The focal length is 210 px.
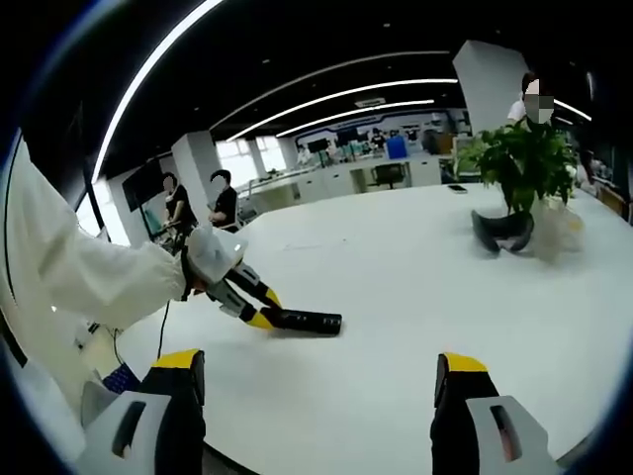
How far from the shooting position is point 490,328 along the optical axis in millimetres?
220

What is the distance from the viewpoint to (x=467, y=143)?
1649 millimetres

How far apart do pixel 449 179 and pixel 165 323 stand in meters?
2.81

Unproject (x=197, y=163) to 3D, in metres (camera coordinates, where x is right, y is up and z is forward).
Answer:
(-2.011, 1.506, 2.826)

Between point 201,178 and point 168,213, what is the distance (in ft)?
3.75

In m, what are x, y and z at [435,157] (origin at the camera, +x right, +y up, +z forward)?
(1.379, 1.123, 1.964)

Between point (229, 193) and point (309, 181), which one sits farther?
point (309, 181)

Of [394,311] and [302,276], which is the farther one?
[302,276]

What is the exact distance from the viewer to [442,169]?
6.683 ft

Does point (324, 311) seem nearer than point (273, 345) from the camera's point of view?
No

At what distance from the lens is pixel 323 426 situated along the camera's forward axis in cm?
18.7

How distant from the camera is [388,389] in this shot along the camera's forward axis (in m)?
0.21

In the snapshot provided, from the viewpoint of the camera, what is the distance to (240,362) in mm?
309

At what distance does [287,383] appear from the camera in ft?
0.84

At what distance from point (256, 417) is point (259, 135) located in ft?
18.21

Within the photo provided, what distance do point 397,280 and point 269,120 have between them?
462.7 centimetres

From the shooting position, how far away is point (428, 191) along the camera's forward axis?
85.2 cm

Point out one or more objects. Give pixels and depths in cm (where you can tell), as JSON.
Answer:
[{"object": "remote control", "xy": [306, 320], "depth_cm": 33.3}, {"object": "potted plant", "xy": [524, 167]}]
